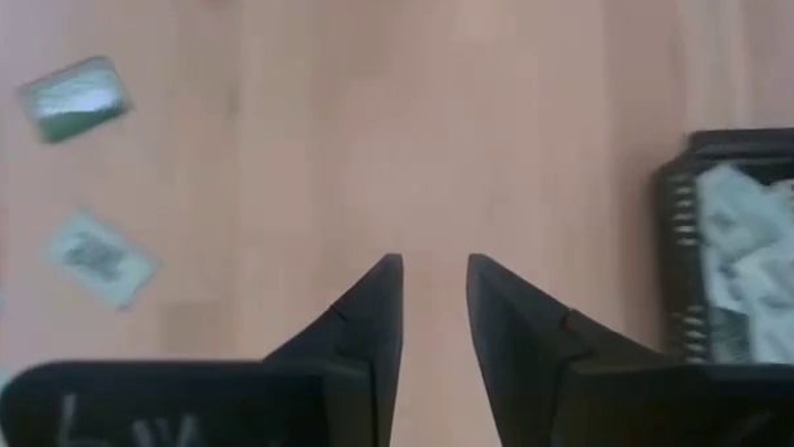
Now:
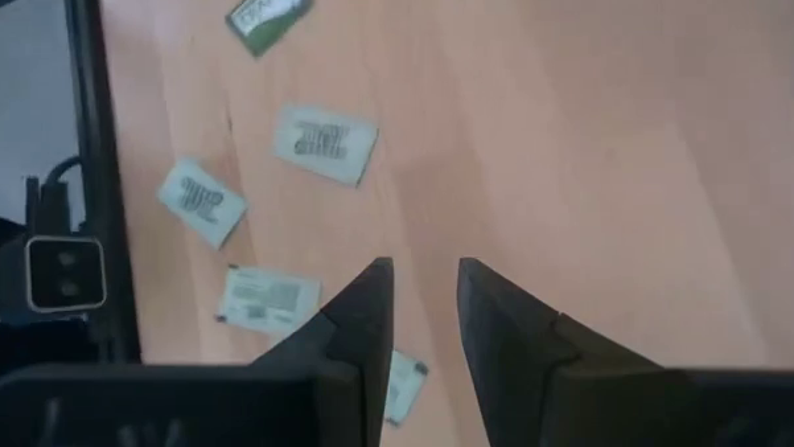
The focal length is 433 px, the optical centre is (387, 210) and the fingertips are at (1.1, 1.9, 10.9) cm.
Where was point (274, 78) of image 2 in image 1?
[64, 172]
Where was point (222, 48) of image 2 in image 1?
[10, 118]
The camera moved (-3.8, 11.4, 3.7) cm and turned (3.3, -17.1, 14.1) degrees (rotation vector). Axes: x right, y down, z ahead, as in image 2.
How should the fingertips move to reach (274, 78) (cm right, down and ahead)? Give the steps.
In image 1: (64, 172)
Lens distortion: small
With the camera's turn undone = (64, 172) rotated by (-3.3, 17.1, -14.1) degrees = (235, 254)
Shift in y = 254 - 78 = 176 px
Pixels from centre = 254 - 210 = 44 px
Depth = (focal length * move down - pixels from centre * move ahead) / shift = (433 * 11.4 - 44 * 3.7) / 176 = (4936.2 - 162.8) / 176 = 4773.4 / 176 = 27.1 cm
Right of the camera = (x - centre x) * depth / focal length = (274 - 387) * 27.1 / 433 = -7.1 cm
Down from the camera = (y - centre y) * depth / focal length = (78 - 210) * 27.1 / 433 = -8.3 cm
From the fingertips = (right, down, depth) - fingertips = (-7.1, -8.3, 27.1) - (1.1, 1.9, 10.9) = (-8.2, -10.2, 16.2) cm
Would the fingertips close on that exact spot? no
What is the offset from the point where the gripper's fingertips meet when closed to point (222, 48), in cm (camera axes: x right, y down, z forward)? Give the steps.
In image 1: (10, 118)
Lens distortion: small
With the camera's turn undone = (10, 118) rotated by (-3.3, 17.1, -14.1) degrees = (189, 221)
Shift in y = 221 - 48 = 173 px
Pixels from centre = 221 - 210 = 11 px
Depth = (focal length * move down - pixels from centre * move ahead) / shift = (433 * 11.4 - 11 * 3.7) / 173 = (4936.2 - 40.7) / 173 = 4895.5 / 173 = 28.3 cm
Right of the camera ~ -10.9 cm
Down from the camera ~ -10.7 cm
From the fingertips = (right, down, depth) - fingertips = (-10.9, -10.7, 28.3) - (1.1, 1.9, 10.9) = (-12.0, -12.6, 17.4) cm
Would the fingertips close on that exact spot? no
